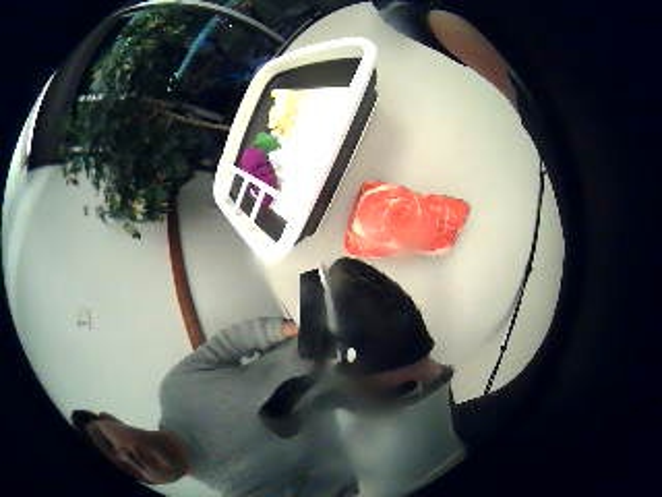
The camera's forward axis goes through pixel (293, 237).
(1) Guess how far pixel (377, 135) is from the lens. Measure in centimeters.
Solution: 22.4
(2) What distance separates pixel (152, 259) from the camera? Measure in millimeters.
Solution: 893
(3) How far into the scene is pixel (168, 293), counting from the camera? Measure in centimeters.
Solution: 83.4
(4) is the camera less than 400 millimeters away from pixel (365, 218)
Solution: yes
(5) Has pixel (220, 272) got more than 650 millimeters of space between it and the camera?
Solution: yes
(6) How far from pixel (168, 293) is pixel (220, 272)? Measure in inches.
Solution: 16.4
